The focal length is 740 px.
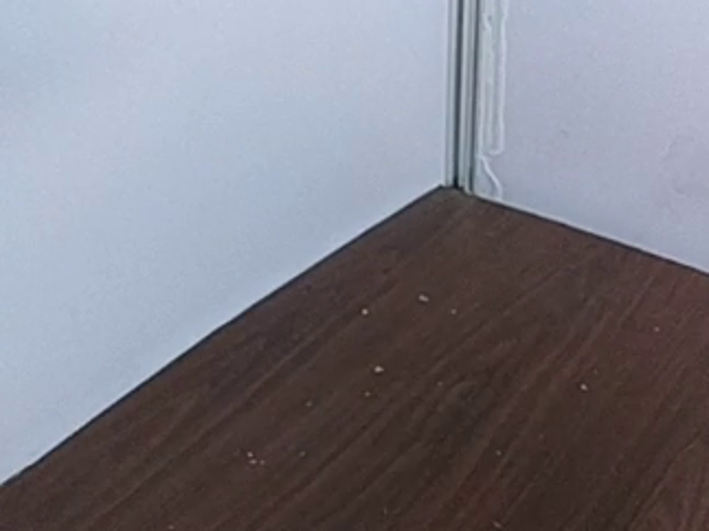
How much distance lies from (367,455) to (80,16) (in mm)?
387

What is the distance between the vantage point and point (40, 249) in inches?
20.75

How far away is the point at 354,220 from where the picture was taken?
810mm

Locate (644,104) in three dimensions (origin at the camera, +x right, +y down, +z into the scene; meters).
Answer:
(0.311, -0.184, 0.757)

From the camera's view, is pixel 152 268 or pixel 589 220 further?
pixel 589 220

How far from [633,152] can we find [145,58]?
0.534 meters

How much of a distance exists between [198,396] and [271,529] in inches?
6.32

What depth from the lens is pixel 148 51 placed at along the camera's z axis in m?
0.552

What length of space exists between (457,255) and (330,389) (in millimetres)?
240

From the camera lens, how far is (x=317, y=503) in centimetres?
50.0

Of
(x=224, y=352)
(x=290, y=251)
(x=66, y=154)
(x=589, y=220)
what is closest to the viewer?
(x=66, y=154)

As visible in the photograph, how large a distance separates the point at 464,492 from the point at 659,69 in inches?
19.84

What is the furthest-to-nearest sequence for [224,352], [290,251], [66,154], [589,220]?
[589,220], [290,251], [224,352], [66,154]

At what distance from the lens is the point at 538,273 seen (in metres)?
0.734

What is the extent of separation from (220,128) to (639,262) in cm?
44.7

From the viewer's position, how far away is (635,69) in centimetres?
74.8

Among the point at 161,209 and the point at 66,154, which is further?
the point at 161,209

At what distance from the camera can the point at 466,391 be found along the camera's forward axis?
588 mm

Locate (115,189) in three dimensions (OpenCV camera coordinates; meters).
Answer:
(-0.189, -0.062, 0.566)

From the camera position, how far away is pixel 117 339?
0.603 metres

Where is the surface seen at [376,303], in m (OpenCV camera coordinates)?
(0.021, 0.037, 0.703)

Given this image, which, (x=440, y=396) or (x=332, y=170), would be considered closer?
(x=440, y=396)

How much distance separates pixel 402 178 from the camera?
0.858m
